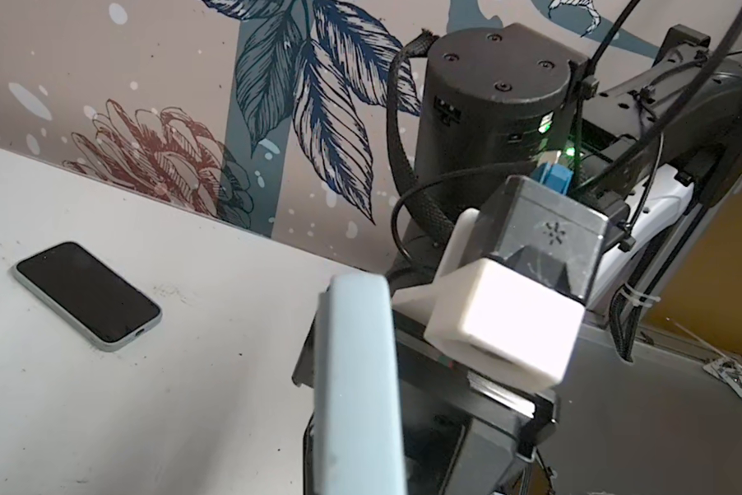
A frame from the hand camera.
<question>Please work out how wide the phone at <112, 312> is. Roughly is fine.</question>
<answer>Around 7 cm</answer>
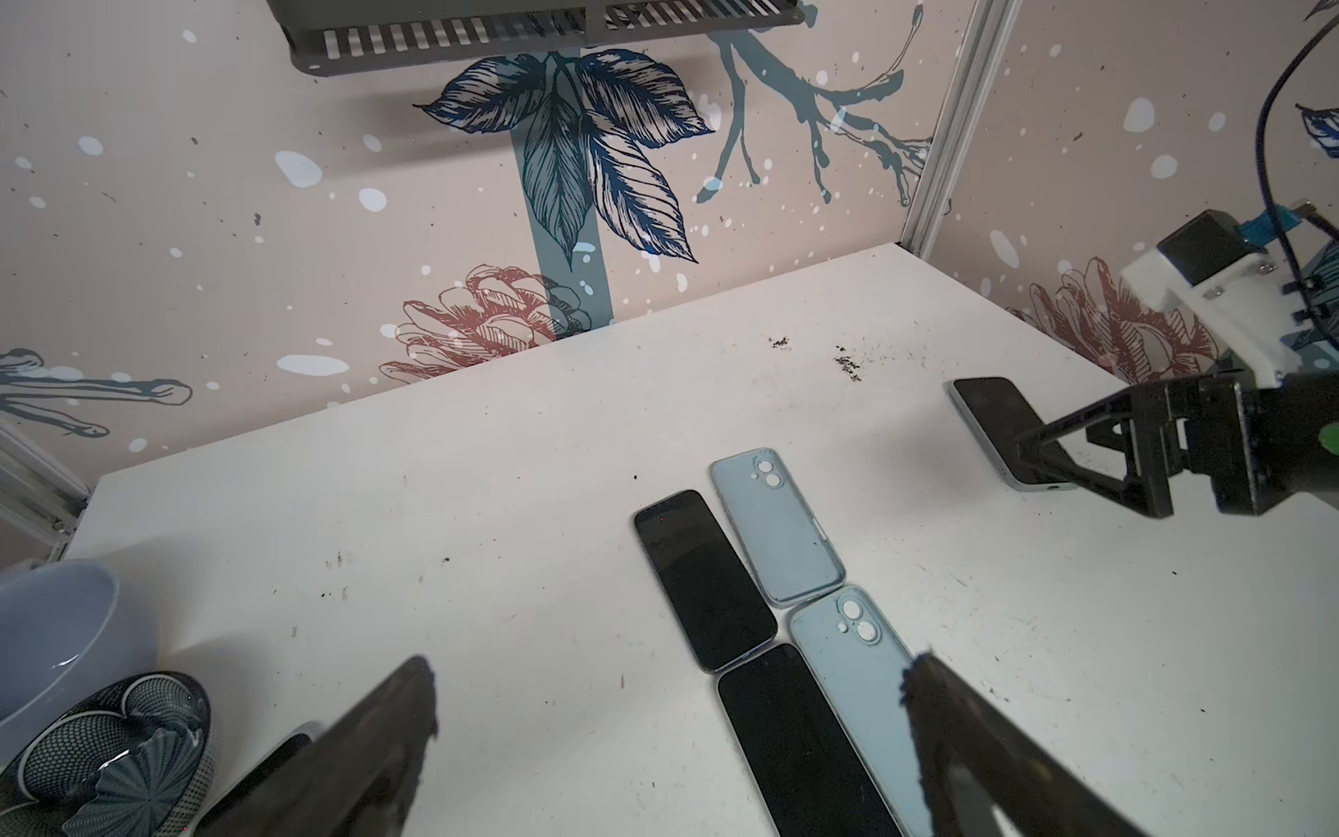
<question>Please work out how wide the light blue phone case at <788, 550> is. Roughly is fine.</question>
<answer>Around 8 cm</answer>
